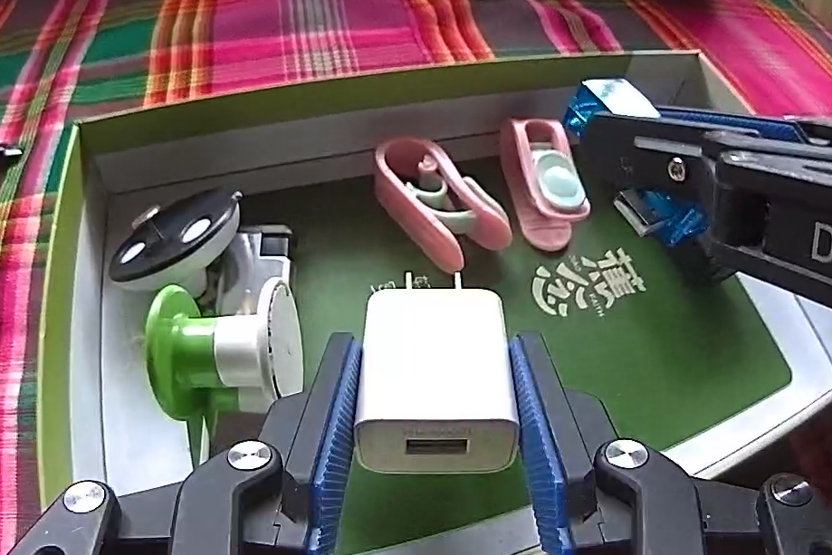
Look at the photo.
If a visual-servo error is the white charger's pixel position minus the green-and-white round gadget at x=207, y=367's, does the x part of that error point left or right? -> Right
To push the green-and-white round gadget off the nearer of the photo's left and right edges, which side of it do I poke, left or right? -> Right
